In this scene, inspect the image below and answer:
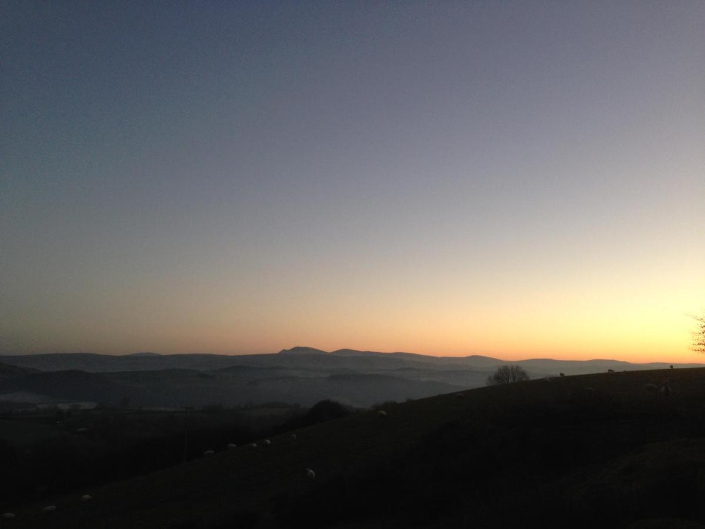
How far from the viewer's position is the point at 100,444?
44.3 m

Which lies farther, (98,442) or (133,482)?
(98,442)

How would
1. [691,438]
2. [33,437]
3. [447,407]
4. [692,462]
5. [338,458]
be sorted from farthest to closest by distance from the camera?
[33,437]
[447,407]
[338,458]
[691,438]
[692,462]

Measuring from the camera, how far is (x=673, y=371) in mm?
29328

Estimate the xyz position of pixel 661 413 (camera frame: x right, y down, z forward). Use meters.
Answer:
(9.07, 4.37, 15.98)

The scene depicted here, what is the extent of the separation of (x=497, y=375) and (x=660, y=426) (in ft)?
125

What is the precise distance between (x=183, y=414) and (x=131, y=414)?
776cm

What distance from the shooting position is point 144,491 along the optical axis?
20969mm

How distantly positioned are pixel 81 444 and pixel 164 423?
11933mm

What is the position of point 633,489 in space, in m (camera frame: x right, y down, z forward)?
(4.50, 3.61, 8.71)

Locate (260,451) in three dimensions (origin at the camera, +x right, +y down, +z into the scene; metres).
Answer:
(-4.15, 8.43, 24.58)

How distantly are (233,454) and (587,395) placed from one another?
50.4 ft

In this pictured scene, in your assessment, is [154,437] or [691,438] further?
[154,437]

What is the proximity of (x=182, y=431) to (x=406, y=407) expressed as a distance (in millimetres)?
20716

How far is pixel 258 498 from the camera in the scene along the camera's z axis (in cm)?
1647

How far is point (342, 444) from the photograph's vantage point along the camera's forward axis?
22.7 metres

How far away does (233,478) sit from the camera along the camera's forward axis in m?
20.3

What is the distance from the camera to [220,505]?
16484 mm

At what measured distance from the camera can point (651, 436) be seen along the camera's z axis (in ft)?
44.4

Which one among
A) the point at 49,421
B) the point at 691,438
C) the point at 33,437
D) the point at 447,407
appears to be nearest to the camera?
the point at 691,438

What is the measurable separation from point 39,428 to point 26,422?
8.01 metres

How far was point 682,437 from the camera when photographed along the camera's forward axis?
1303 centimetres

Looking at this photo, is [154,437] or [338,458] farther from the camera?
[154,437]
